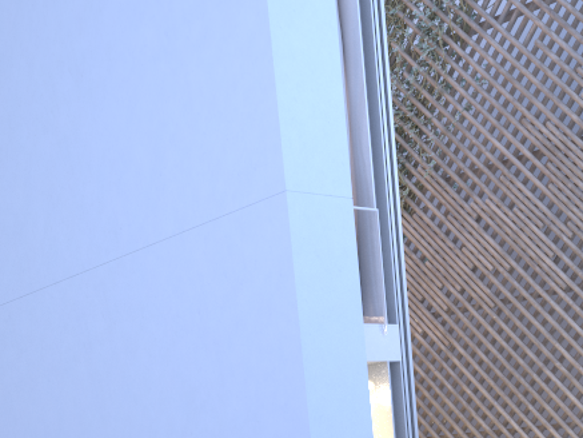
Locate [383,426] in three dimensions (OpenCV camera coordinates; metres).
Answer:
(0.41, 0.90, 5.26)

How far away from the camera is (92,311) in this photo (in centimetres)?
341

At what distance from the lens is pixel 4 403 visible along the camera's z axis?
3.93m

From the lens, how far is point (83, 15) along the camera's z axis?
3.43 metres

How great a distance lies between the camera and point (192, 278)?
2988mm

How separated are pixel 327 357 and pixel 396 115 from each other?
207 inches

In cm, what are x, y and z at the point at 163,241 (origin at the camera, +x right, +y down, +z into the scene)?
(-33, 6, 310)

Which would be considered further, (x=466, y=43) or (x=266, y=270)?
(x=466, y=43)

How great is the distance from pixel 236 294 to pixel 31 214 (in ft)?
3.65

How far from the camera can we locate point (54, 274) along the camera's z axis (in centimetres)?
361

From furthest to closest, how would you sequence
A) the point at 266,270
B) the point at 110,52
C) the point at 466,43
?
the point at 466,43
the point at 110,52
the point at 266,270

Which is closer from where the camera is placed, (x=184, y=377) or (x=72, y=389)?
(x=184, y=377)

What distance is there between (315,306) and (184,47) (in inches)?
28.5

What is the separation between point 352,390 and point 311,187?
450 mm

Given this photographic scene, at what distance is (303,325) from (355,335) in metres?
0.15

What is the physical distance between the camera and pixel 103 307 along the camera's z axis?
3.36 metres

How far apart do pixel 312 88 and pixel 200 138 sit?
0.33 metres

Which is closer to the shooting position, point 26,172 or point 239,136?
point 239,136

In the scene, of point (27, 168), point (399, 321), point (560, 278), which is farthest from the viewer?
point (560, 278)

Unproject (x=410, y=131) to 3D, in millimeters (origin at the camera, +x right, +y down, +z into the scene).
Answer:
(750, -509, 7641)

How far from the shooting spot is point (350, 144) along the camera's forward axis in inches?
219

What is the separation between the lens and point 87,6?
3411 millimetres

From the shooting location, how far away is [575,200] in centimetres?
671
